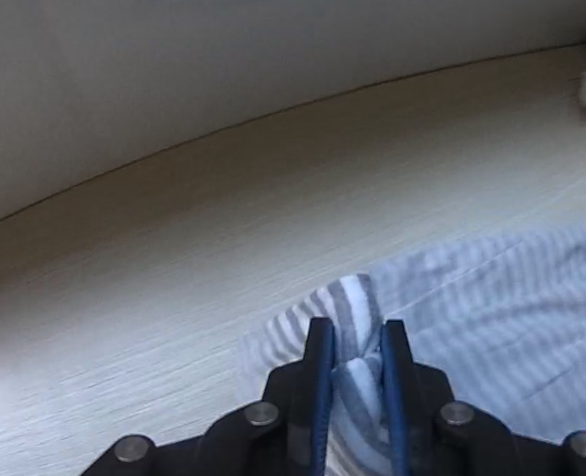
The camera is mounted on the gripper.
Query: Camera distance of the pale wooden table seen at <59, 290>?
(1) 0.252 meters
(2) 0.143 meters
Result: 1
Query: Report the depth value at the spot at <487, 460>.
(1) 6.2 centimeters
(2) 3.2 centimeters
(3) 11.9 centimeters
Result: 1
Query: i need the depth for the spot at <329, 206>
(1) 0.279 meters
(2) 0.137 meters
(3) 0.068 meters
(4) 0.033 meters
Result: 1
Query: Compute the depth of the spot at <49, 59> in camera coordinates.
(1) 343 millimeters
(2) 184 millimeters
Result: 2
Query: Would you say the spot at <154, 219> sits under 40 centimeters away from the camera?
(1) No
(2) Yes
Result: 2
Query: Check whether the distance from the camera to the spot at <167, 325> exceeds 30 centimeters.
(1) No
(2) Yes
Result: 1
